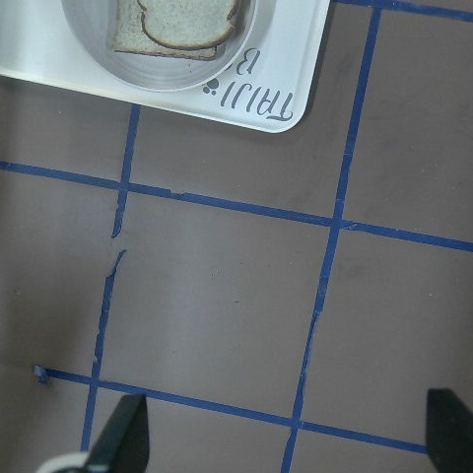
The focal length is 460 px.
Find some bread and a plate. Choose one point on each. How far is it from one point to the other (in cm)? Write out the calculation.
Bread: pixel (187, 25), depth ≈ 48.3 cm
Plate: pixel (92, 19), depth ≈ 51.2 cm
Gap across the image ≈ 11.3 cm
Depth gap = 51.2 − 48.3 = 2.9 cm
Straight-line distance = √(gap across the image² + depth gap²) = √(11.3² + 2.9²) = 11.7 cm
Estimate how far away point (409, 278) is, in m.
0.514
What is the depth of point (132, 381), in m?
0.547
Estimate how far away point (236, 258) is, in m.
0.525
